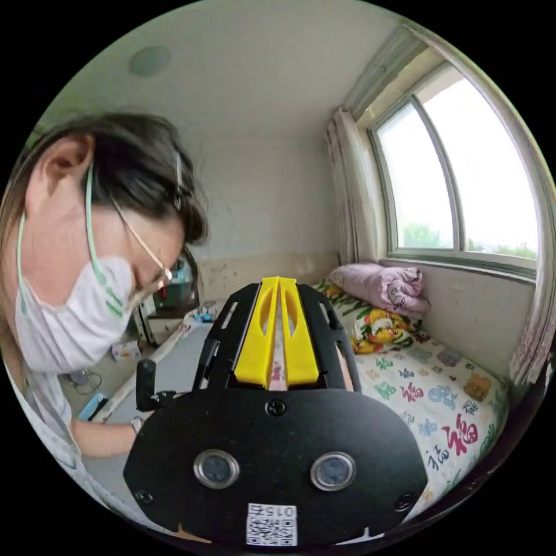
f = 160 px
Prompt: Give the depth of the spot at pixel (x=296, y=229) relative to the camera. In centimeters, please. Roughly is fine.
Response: Approx. 221 cm

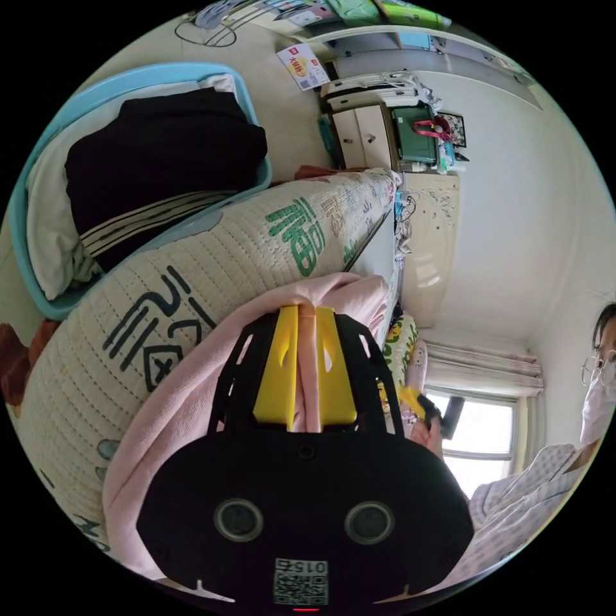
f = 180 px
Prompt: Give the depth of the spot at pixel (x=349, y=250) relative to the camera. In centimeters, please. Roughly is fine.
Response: Approx. 38 cm

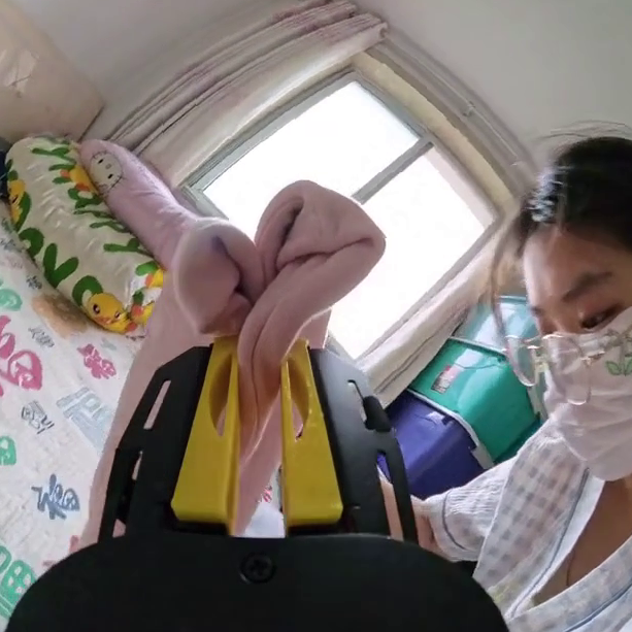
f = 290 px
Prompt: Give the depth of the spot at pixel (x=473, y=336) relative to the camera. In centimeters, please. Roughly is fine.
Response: Approx. 136 cm

